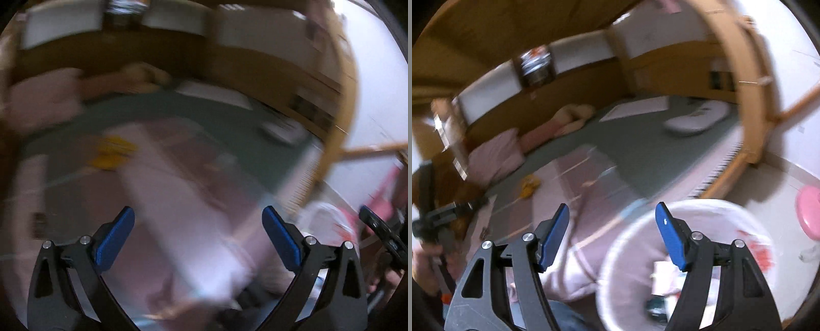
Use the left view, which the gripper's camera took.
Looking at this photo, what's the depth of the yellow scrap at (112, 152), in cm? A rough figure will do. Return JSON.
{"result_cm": 42}
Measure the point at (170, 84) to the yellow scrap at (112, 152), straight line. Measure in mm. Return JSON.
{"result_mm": 1008}
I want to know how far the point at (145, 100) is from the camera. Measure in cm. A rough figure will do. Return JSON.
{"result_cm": 84}
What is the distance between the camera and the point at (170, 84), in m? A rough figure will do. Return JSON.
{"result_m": 1.19}
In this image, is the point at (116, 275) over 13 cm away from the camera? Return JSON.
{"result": true}
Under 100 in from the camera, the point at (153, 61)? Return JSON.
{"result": true}
